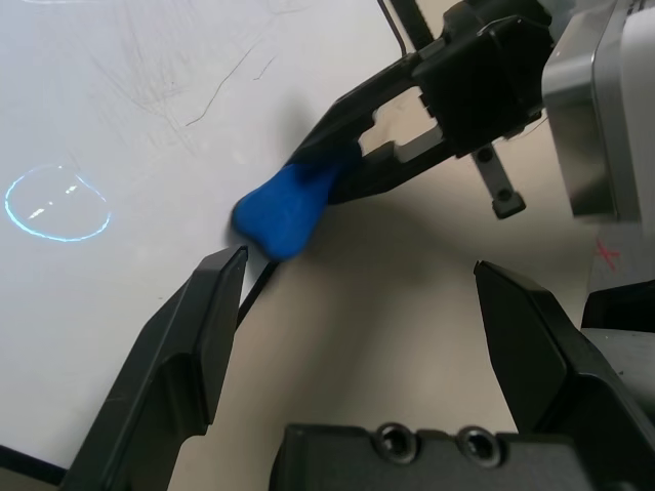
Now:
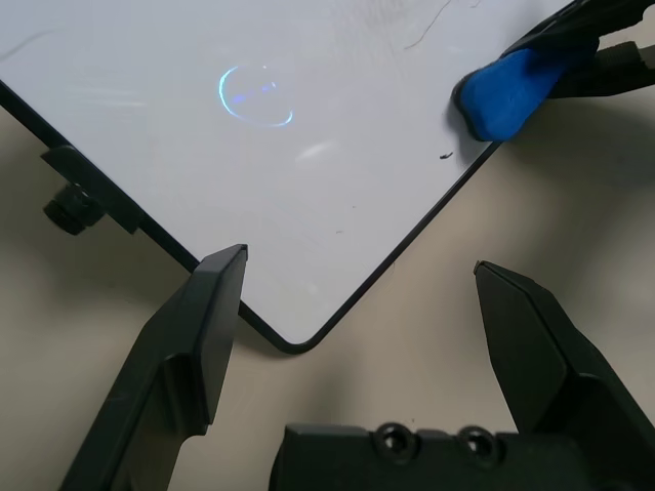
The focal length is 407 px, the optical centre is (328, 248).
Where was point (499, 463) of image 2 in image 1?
on the gripper
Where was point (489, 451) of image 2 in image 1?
on the gripper
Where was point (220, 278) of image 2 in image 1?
on the gripper
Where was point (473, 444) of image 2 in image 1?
on the gripper
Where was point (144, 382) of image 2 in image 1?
on the gripper
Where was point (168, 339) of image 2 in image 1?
on the gripper
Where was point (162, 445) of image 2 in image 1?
on the gripper
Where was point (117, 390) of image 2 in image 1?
on the gripper
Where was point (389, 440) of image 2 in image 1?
on the gripper
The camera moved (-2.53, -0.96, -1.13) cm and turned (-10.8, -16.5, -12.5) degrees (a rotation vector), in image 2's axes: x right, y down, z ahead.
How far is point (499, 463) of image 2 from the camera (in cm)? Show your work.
In image 1: it moves with the camera, so can't triangulate
Depth ≈ 5.8 cm
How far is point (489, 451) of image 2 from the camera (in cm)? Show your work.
In image 1: it moves with the camera, so can't triangulate
Depth ≈ 6.1 cm
